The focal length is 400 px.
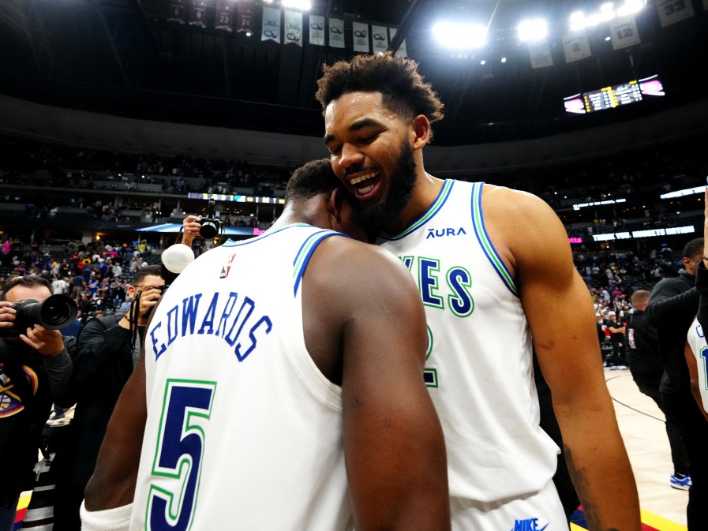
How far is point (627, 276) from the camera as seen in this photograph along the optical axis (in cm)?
2330

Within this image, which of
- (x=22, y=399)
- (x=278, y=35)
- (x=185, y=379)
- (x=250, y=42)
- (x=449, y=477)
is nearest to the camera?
(x=185, y=379)

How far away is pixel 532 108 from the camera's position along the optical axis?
2584 centimetres

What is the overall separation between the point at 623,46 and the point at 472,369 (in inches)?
767

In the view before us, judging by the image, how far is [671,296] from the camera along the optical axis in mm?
3328

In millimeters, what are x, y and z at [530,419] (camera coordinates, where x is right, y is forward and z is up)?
(537, 1222, -468)

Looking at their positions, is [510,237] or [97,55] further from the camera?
[97,55]

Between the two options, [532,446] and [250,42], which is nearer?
[532,446]

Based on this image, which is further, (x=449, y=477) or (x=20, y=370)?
(x=20, y=370)

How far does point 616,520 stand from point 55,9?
82.2 feet

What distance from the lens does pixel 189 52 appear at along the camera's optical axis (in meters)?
20.8

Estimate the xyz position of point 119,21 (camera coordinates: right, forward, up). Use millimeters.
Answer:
(-10671, 17834, 11092)

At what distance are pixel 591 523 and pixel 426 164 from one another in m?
30.8

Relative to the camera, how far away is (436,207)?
58.2 inches

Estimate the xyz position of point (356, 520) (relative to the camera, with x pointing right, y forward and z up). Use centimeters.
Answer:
(0, 74, -48)

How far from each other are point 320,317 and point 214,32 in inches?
879

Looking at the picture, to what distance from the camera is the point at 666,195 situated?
25.3 meters

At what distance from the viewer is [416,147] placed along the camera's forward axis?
158 centimetres

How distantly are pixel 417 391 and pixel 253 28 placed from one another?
1883 centimetres

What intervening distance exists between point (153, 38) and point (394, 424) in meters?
23.4

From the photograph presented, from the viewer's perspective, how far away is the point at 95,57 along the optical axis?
827 inches

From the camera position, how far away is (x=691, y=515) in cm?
249

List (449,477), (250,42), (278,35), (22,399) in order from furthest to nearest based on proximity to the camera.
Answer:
1. (250,42)
2. (278,35)
3. (22,399)
4. (449,477)
